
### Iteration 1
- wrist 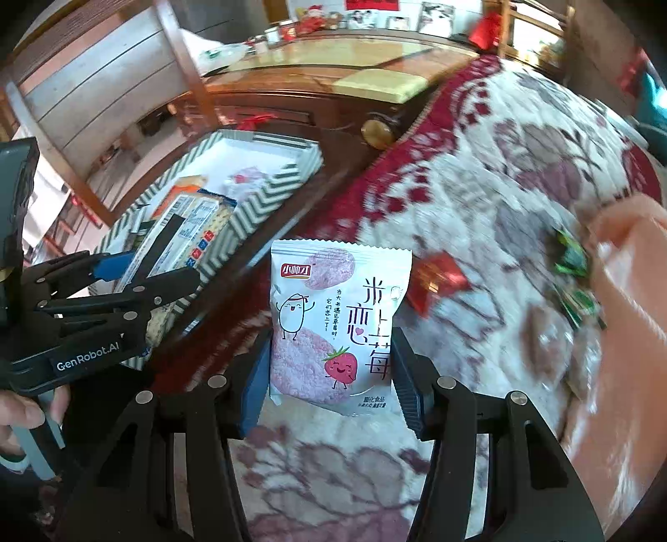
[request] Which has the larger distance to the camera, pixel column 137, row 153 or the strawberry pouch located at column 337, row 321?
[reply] Looks like pixel column 137, row 153.
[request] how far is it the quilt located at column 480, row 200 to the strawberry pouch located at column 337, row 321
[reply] roughly 10.0 inches
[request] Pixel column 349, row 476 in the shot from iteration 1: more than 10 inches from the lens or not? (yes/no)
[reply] no

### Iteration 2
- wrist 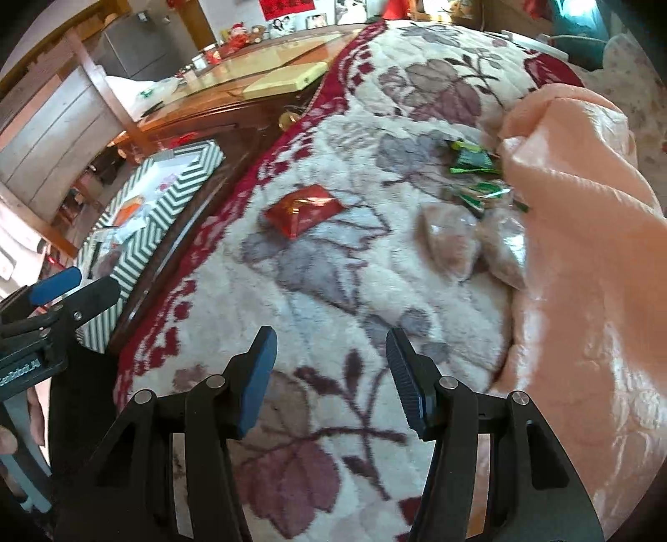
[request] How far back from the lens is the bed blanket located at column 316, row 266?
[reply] Close to 8.0 inches.
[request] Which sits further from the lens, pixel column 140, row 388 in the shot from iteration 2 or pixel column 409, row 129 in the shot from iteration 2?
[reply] It would be pixel column 409, row 129 in the shot from iteration 2.
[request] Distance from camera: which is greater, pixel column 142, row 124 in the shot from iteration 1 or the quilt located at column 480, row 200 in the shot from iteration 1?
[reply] Probably pixel column 142, row 124 in the shot from iteration 1.
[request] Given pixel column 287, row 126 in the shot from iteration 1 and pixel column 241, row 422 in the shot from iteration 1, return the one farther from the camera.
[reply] Pixel column 287, row 126 in the shot from iteration 1 is more distant.
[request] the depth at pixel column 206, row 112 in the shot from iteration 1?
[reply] It's roughly 16.9 inches from the lens.
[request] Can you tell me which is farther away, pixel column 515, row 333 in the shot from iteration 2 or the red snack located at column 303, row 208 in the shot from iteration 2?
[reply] I'd go with the red snack located at column 303, row 208 in the shot from iteration 2.
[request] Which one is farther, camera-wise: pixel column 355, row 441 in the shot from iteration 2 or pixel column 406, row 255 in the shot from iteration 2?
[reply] It's pixel column 406, row 255 in the shot from iteration 2.
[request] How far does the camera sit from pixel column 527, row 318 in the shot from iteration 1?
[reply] 7.4 inches, roughly.
